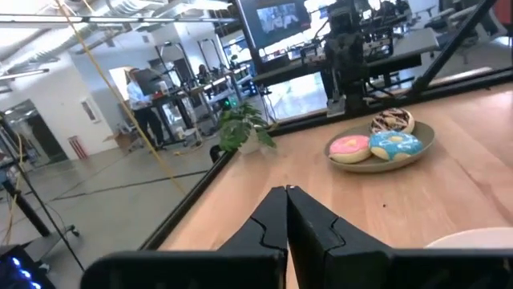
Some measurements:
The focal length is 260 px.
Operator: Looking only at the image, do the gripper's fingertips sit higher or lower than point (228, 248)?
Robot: higher
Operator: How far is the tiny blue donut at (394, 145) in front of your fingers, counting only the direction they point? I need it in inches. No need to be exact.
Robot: 12 inches
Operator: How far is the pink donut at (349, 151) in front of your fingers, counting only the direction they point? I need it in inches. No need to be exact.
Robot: 14 inches
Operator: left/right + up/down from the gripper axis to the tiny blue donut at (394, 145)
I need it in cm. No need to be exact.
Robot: 22 centimeters right / 9 centimeters down
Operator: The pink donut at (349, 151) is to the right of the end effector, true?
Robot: yes
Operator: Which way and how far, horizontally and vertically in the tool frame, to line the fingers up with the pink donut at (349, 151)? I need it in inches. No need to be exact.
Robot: 6 inches right / 4 inches down
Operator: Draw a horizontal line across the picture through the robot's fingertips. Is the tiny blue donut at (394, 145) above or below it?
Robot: above
